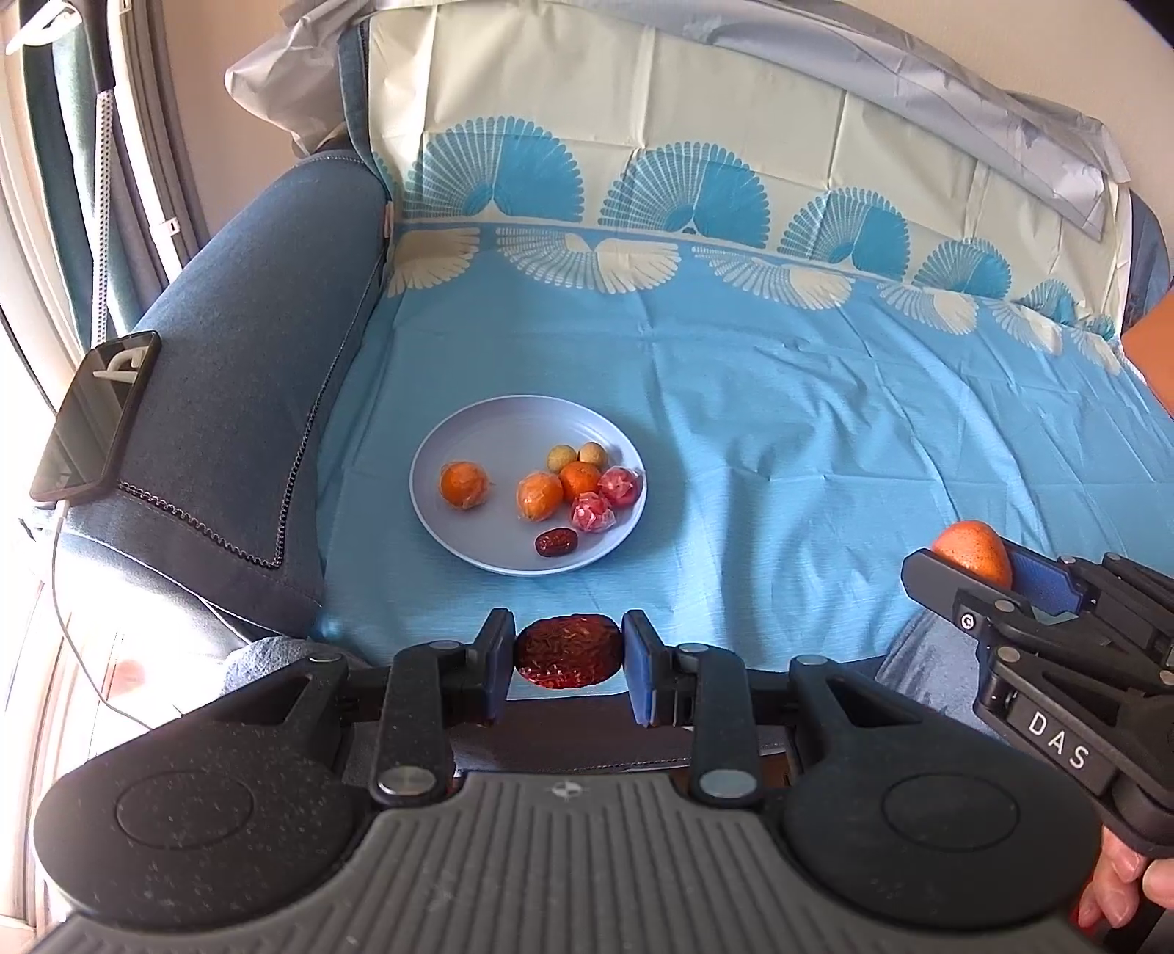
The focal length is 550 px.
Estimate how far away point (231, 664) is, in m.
0.291
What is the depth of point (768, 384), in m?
0.591
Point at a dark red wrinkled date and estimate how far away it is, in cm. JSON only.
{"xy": [566, 652], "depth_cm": 13.4}
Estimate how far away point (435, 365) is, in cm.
56.3
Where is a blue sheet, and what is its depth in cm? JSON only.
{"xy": [808, 442], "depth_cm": 53.4}
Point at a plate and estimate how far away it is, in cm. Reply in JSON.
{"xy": [468, 547], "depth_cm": 41.7}
